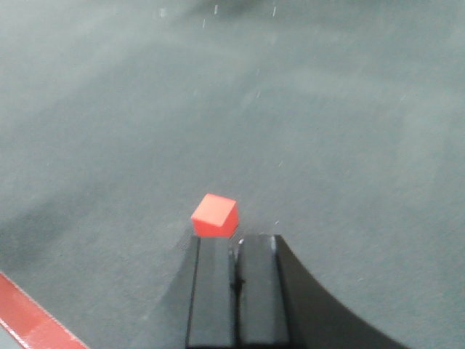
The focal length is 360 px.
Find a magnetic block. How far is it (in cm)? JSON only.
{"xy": [215, 217], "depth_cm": 35.7}
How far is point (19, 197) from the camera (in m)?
0.453
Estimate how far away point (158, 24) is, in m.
0.836
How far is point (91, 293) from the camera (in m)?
0.348
